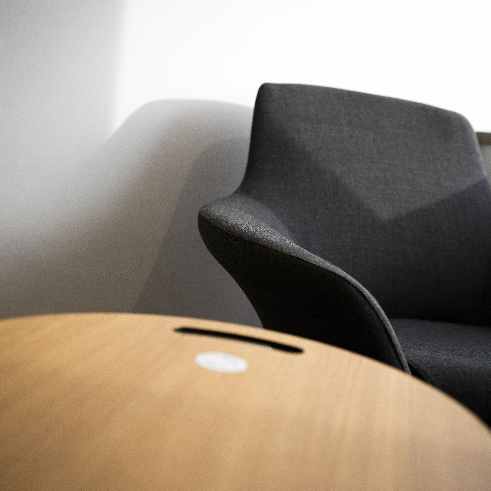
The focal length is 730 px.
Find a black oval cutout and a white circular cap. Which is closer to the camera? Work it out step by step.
Black oval cutout: pixel (239, 338), depth ≈ 91.9 cm
White circular cap: pixel (221, 362), depth ≈ 83.3 cm
Comparison: 83.3 < 91.9
Answer: white circular cap
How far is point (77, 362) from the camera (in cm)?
80.1
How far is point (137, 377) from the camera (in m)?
0.784
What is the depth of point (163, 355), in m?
0.835
